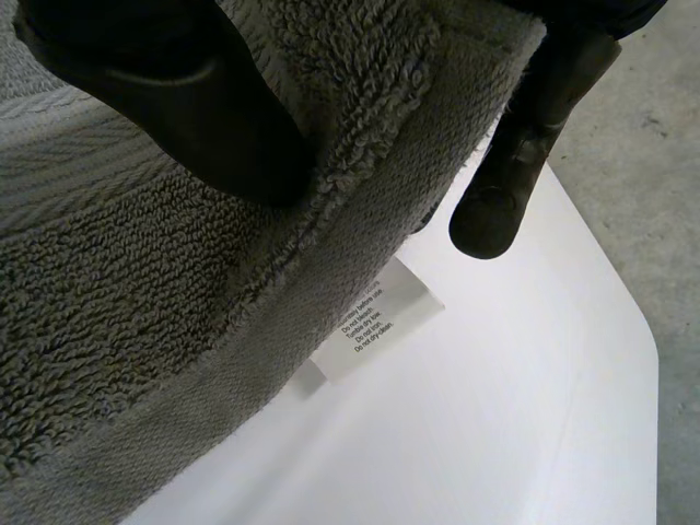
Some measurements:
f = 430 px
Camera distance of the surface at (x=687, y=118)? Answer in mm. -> That's 431 millimetres.
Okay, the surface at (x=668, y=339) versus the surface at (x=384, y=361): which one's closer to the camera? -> The surface at (x=384, y=361) is closest.
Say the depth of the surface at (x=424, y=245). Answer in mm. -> Looks like 259 millimetres.
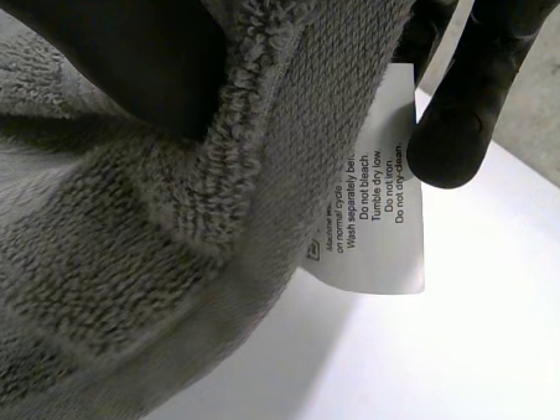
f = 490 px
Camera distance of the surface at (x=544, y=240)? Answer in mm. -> That's 413 millimetres.
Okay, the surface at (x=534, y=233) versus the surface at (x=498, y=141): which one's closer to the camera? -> The surface at (x=534, y=233) is closest.
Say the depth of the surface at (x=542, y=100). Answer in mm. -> Looks like 544 millimetres.
